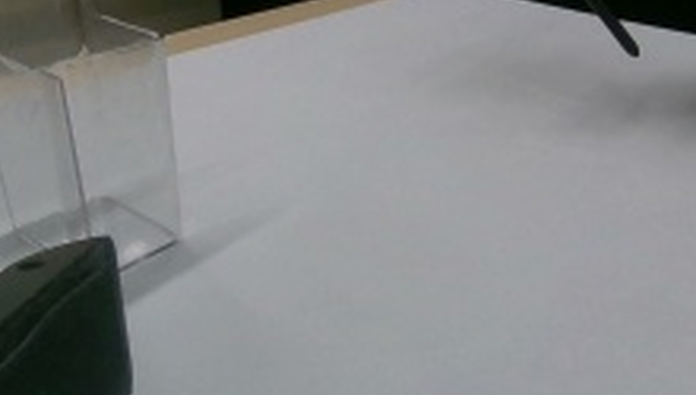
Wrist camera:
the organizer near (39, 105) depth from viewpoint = 0.220 m
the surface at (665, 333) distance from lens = 0.246 m
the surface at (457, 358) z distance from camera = 0.233 m
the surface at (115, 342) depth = 0.090 m
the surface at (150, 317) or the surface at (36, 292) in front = the surface at (36, 292)
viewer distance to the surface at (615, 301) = 0.262 m
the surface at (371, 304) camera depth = 0.257 m
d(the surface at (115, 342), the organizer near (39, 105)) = 0.153 m
